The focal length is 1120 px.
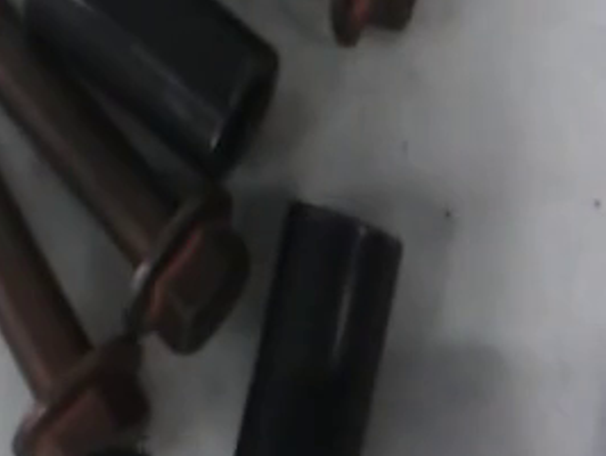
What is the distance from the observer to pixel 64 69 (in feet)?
0.547

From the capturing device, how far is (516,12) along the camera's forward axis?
0.168m

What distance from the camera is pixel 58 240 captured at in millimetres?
172

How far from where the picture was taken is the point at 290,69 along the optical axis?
17.0 cm

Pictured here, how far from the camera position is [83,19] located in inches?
6.25

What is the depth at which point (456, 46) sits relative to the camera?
16.9 centimetres

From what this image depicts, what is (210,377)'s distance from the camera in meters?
0.168

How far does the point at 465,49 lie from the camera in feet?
0.552

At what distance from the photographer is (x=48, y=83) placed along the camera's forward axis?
0.164 meters
